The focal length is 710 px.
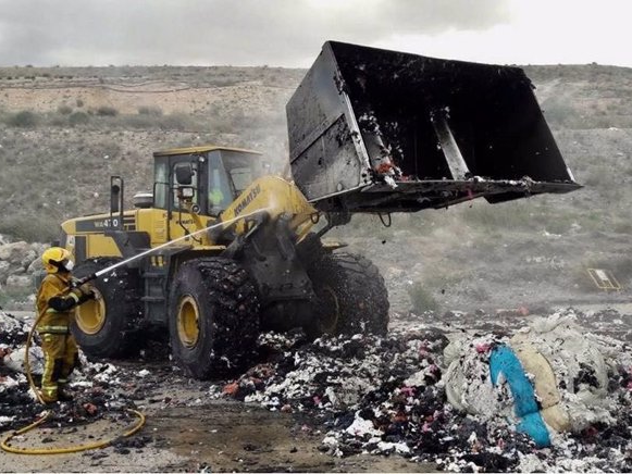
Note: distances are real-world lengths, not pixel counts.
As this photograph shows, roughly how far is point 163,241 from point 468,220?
1259 cm

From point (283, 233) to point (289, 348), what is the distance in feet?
4.31

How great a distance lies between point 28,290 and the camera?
16761 mm

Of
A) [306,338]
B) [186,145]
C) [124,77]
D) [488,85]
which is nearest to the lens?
[488,85]

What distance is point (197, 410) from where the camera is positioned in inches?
251

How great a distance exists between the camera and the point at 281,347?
25.9 ft

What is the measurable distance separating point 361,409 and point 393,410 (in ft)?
1.02

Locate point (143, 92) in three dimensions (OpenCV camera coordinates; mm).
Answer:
(-11006, -9171, 45317)

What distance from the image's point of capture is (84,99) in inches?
1664

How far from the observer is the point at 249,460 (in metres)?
5.01

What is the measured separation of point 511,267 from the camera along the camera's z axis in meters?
16.0

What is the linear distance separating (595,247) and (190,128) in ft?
64.1

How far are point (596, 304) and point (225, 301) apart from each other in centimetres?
952

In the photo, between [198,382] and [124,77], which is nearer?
[198,382]

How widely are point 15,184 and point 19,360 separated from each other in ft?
60.0

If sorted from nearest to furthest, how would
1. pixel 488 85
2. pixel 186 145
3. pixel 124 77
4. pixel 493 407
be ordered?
pixel 493 407 < pixel 488 85 < pixel 186 145 < pixel 124 77

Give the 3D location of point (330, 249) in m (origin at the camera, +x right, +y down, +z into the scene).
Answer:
(0.17, 0.15, 8.52)

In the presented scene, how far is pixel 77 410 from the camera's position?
625 cm

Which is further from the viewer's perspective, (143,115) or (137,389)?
(143,115)

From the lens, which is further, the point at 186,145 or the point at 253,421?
the point at 186,145

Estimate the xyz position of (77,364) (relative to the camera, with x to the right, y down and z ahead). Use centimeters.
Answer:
(-236, 127, 705)

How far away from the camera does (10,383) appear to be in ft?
23.2

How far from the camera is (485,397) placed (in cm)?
531
